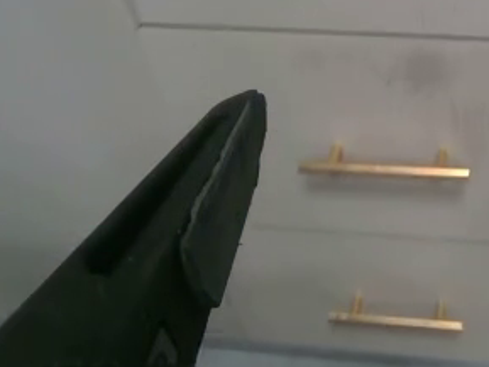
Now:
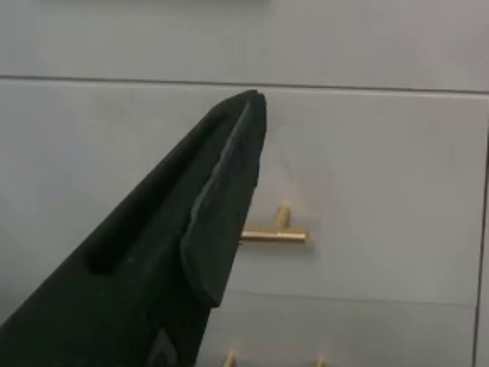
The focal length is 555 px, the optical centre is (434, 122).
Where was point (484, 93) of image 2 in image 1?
out of view
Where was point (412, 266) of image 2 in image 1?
out of view
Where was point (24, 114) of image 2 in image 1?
[232, 61]
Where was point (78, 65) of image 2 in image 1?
[290, 17]
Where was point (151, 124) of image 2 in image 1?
[340, 72]
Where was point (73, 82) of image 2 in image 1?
[281, 32]
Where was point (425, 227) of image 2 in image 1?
out of view
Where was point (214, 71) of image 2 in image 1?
[406, 24]
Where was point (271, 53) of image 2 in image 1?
[460, 7]
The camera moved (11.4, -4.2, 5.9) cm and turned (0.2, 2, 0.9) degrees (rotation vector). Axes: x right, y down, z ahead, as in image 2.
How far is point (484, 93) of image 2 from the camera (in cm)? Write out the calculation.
Same point in image 1: out of view, so can't triangulate
Estimated depth: about 39.1 cm
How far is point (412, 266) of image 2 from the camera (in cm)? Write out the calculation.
Same point in image 1: out of view, so can't triangulate
Estimated depth: about 50.5 cm
